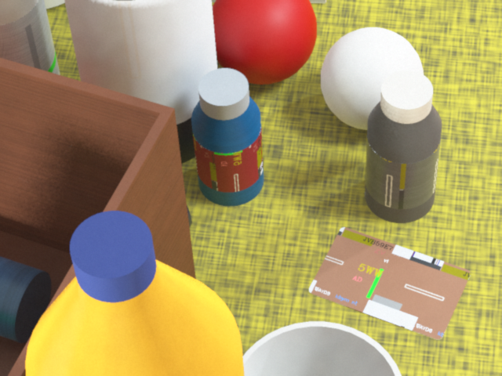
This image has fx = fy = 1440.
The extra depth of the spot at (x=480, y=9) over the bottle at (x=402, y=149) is 16.7 centimeters.
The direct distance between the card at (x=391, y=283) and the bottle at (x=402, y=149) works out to 8.6 centimeters.
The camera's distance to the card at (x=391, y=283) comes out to 87.6 centimeters.
